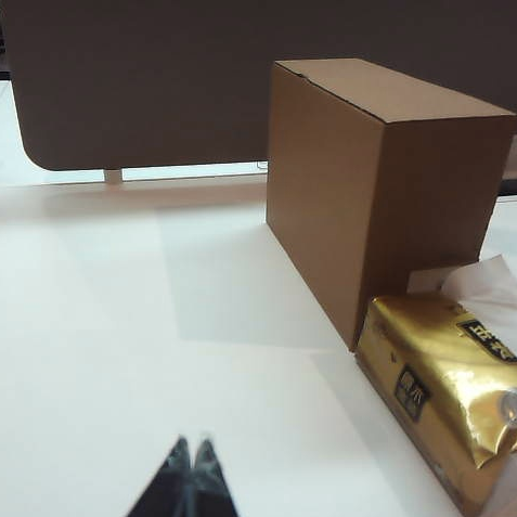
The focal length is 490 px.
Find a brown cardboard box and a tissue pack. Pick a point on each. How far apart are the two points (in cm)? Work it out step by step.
Brown cardboard box: pixel (387, 159), depth: about 29.6 cm
Tissue pack: pixel (493, 430), depth: about 23.9 cm
Difference across the image: about 14.7 cm
Depth difference = 29.6 - 23.9 = 5.7 cm
Total distance = sqrt(difference across the image^2 + depth difference^2) = sqrt(14.7^2 + 5.7^2) = 15.8 cm
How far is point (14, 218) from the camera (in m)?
0.55
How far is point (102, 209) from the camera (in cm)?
57.7
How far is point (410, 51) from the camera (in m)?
0.64
